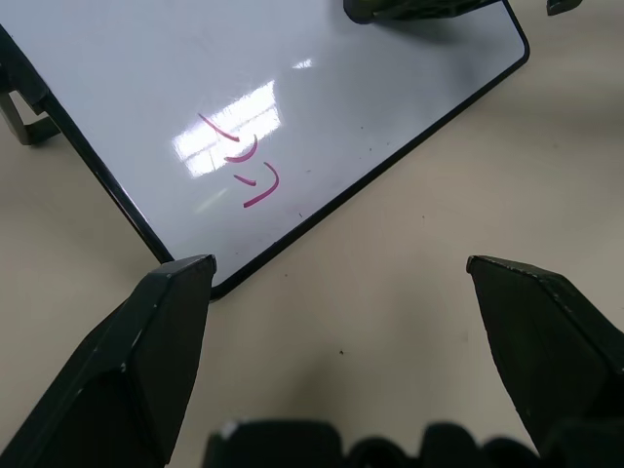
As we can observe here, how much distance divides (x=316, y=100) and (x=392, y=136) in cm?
4.7

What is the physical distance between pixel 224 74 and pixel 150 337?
0.138 m

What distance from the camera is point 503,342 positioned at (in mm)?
86

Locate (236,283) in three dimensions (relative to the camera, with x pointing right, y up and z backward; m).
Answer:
(-0.032, -0.020, -0.161)

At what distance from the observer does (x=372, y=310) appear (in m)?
0.150

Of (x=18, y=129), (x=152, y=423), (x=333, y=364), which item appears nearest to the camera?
(x=152, y=423)

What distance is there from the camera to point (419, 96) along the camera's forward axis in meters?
0.219

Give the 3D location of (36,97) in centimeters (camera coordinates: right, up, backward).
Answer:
(-9.7, 4.9, -13.3)

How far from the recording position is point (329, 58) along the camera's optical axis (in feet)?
0.635

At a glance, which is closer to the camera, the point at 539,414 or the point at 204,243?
the point at 539,414

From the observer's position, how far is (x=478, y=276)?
101 millimetres

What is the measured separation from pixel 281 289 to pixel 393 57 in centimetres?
14.5

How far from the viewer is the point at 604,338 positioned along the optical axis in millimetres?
62

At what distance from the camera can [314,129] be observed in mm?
185

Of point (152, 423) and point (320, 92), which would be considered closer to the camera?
point (152, 423)

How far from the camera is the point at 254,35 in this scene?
0.580 ft

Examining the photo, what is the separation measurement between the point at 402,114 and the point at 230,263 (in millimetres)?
125

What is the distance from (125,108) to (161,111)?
1.3 centimetres

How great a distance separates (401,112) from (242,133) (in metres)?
0.093

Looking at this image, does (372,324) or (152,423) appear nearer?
(152,423)

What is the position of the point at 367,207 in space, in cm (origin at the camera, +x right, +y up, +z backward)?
(2.7, 1.4, -18.9)

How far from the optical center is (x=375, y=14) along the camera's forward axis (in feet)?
0.659

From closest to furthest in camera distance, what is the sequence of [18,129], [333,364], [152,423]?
[152,423]
[333,364]
[18,129]
